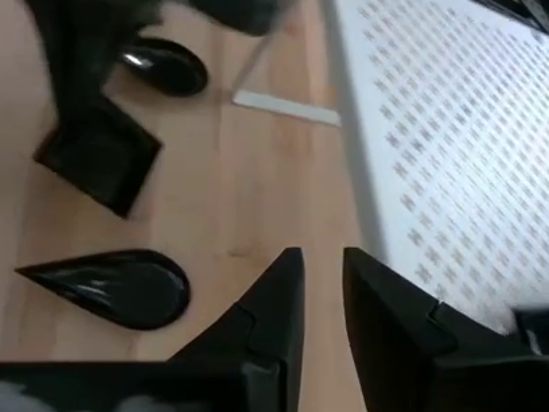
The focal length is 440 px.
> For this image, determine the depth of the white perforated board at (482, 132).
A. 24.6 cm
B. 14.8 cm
A.
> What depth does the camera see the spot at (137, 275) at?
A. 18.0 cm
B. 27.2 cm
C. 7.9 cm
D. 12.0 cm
B.
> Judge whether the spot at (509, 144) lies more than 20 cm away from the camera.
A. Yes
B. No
A.
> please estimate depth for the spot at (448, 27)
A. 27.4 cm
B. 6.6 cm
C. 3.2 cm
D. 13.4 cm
A.
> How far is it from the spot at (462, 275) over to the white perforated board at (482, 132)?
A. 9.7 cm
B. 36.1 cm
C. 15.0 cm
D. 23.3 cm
A.
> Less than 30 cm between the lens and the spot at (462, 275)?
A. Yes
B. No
A.
